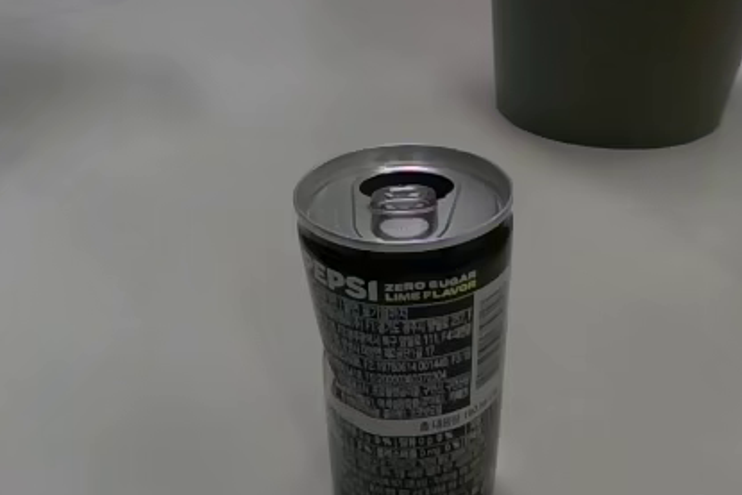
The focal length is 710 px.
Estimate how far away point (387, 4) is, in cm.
73.4
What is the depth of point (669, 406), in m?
0.255
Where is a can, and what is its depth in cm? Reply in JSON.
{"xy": [408, 277], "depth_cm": 15.0}
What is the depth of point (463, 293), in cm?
15.7
